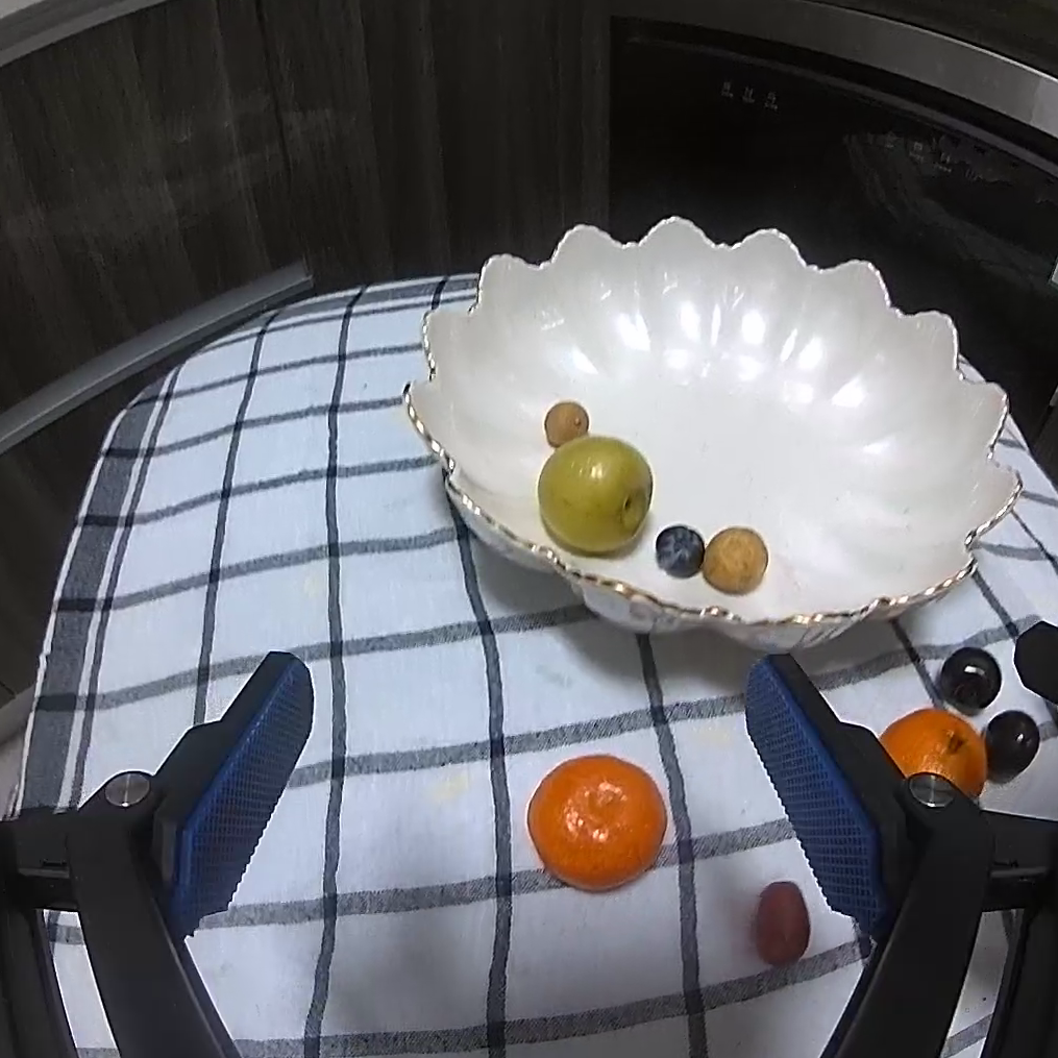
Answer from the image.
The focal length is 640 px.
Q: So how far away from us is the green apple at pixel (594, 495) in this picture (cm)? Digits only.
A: 24.9
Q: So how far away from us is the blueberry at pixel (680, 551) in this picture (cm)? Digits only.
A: 25.9
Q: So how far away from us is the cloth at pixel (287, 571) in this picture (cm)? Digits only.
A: 27.9
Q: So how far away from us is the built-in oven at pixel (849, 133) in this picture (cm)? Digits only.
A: 47.7
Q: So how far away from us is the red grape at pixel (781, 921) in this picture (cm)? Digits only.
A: 15.8
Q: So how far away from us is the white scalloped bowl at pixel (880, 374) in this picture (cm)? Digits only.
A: 31.9
